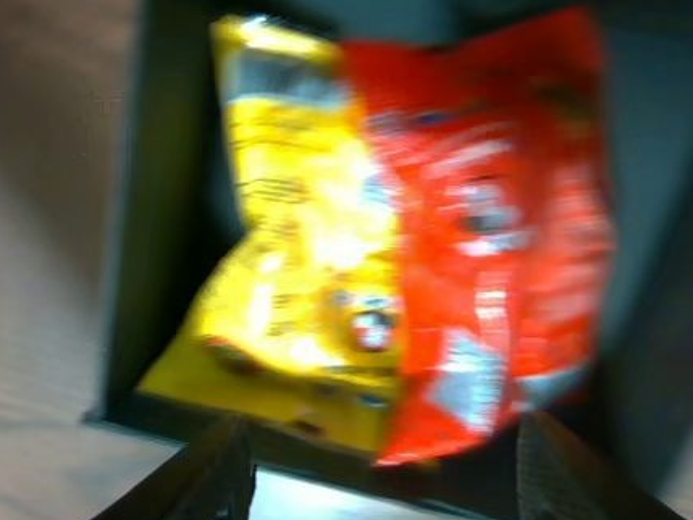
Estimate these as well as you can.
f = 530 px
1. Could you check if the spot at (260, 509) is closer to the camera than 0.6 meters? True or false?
True
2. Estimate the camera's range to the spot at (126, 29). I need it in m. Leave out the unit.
0.220
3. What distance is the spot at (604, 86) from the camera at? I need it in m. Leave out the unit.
0.202
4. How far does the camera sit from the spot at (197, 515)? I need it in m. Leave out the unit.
0.075
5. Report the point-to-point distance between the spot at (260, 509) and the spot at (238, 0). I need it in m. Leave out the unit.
0.248
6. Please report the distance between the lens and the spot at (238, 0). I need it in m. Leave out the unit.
0.209
